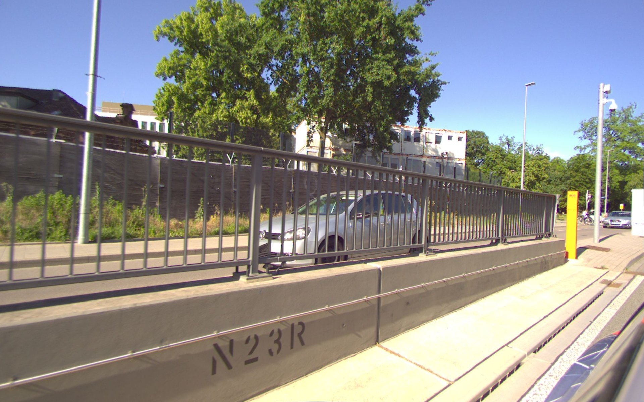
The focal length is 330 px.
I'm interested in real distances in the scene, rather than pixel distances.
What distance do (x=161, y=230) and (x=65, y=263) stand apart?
3.00 metres

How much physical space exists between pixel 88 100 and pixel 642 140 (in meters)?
85.3

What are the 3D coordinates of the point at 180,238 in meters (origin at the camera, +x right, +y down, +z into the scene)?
(-3.61, 1.04, 8.75)

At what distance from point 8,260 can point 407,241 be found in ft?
23.2

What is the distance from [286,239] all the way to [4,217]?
6813mm

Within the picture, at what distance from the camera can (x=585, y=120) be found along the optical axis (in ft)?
233

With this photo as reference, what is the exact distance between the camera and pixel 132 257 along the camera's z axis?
6578 mm

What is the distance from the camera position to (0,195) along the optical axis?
7766 millimetres

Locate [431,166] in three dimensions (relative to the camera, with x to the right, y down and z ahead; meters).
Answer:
(11.52, -3.02, 33.82)

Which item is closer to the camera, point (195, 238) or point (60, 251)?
point (60, 251)

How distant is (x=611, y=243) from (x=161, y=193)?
13996 millimetres

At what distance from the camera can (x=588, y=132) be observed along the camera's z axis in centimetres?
7228

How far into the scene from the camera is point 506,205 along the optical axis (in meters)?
6.04

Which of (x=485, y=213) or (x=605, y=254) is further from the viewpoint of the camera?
(x=605, y=254)

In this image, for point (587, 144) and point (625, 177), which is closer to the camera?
point (625, 177)

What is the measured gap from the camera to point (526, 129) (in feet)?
81.1

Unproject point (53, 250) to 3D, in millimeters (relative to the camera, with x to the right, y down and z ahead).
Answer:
(-5055, 981, 6361)

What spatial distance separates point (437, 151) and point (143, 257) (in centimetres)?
3203

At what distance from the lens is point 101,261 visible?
6190 mm

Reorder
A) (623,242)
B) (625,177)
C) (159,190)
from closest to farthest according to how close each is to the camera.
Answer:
(159,190)
(623,242)
(625,177)

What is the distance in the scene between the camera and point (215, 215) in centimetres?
1084

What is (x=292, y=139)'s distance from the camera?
3956 centimetres

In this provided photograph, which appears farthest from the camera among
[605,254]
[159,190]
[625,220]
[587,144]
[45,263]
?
[587,144]
